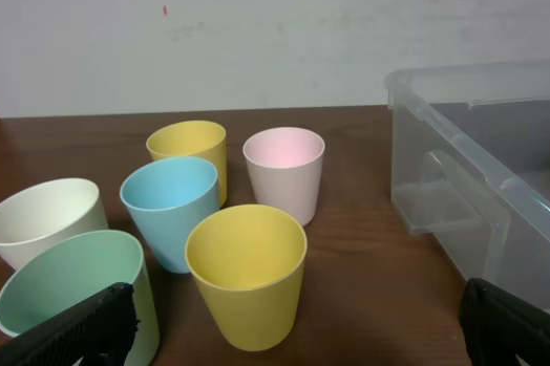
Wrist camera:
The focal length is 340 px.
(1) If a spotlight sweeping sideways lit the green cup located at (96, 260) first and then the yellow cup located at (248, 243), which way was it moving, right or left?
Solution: right
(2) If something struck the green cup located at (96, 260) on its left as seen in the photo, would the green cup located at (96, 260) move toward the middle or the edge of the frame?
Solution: the middle
